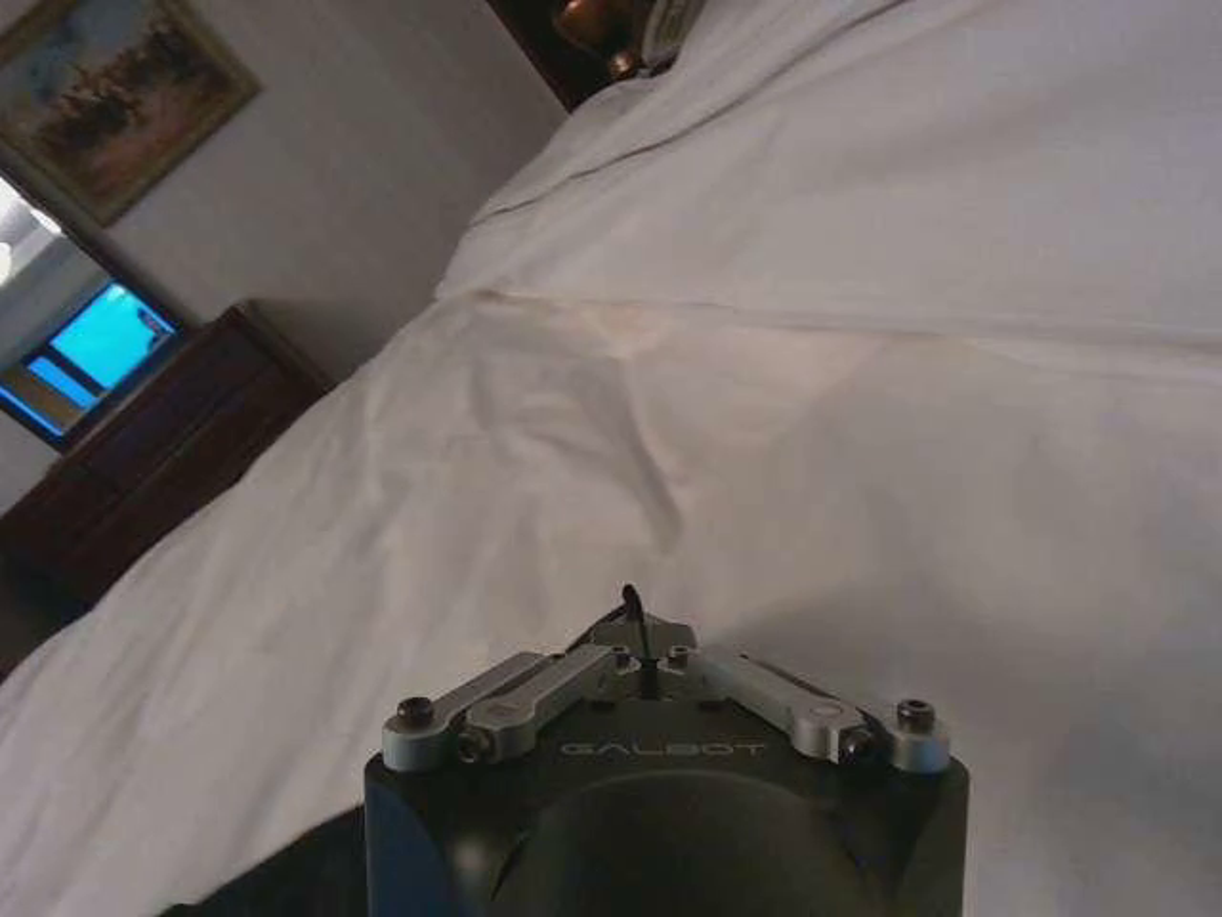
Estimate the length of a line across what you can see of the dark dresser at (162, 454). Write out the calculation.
Actual size ≈ 117.3 cm
Endpoints: (37, 574), (282, 341)
Size in pixels = √((282 − 37)² + (574 − 341)²) = 338 px
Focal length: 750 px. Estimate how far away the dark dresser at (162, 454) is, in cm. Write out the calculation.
Distance = focal length × actual size / size in pixels = 750 × 117.3 / 338 = 260.3 cm
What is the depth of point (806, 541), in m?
0.282
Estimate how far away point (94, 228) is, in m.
2.777
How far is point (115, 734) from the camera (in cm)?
66.6
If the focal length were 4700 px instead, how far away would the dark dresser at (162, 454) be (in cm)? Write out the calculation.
Distance = focal length × actual size / size in pixels = 4700 × 117.3 / 338 = 1631.1 cm
